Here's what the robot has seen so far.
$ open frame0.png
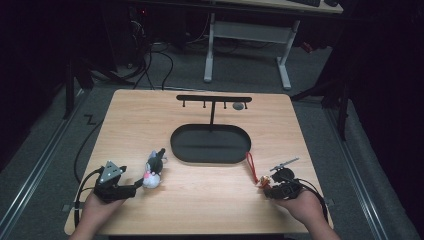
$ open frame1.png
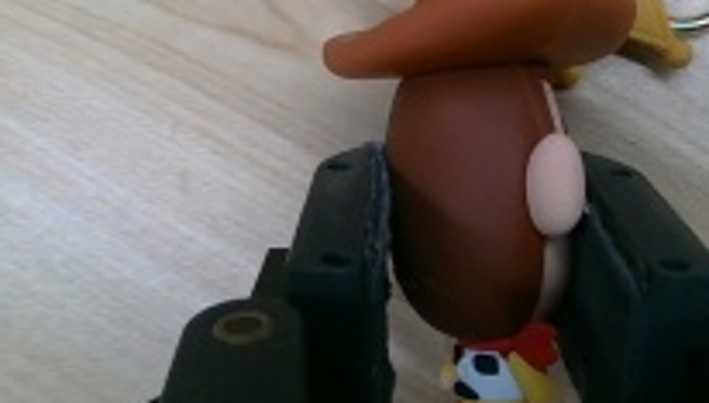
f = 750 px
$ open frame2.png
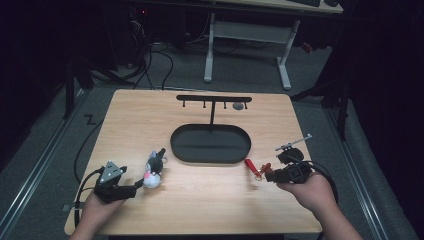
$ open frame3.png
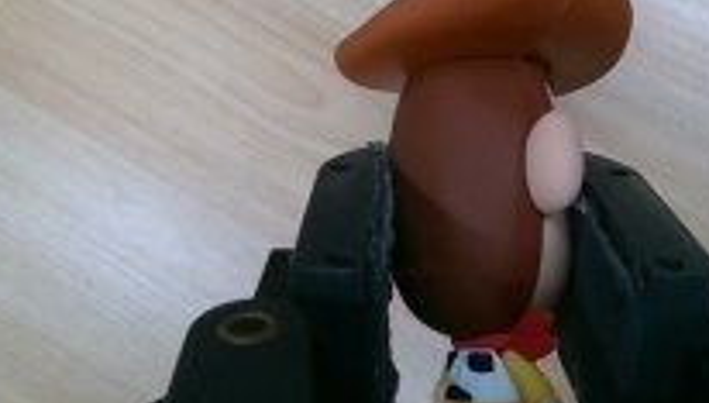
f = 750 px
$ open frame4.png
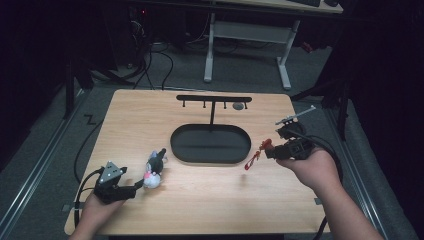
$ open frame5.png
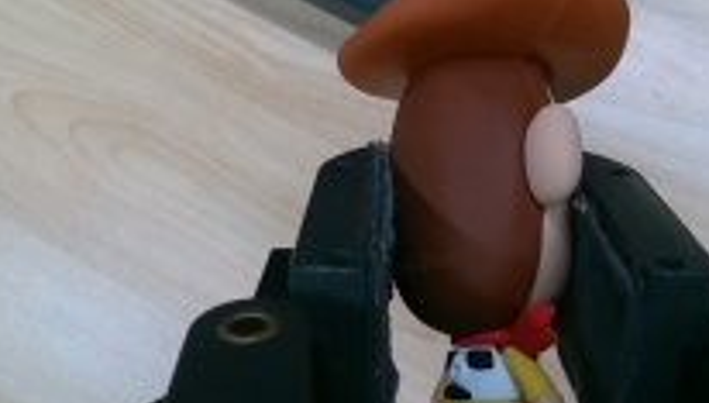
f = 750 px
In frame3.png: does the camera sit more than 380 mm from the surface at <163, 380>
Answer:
No.
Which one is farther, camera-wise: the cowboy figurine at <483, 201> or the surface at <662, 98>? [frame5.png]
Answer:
The surface at <662, 98>.
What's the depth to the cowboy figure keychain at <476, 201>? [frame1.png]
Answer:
86 mm.
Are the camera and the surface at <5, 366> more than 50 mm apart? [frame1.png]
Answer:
Yes.
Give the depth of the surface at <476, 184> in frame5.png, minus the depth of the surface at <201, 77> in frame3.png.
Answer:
-140 mm.
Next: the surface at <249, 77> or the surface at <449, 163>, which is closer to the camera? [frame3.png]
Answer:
The surface at <449, 163>.
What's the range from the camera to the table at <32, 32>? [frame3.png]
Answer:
248 mm.
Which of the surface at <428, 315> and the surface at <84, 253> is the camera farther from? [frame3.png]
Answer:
The surface at <84, 253>.
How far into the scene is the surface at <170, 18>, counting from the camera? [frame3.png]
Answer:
236 mm.
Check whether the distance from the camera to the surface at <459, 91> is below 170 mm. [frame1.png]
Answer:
Yes.
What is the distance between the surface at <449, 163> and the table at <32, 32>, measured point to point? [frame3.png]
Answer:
198 mm.
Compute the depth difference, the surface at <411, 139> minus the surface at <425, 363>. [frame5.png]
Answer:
-186 mm.
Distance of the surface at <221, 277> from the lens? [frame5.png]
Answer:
306 mm.
